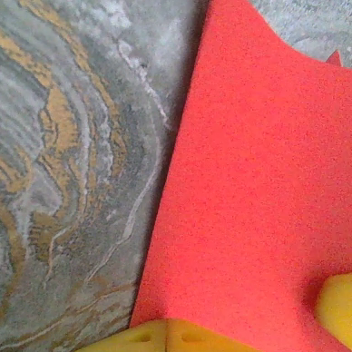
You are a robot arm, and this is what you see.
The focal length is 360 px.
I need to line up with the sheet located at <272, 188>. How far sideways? 1.2 in right.
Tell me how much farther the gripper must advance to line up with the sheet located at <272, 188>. 0.8 in.
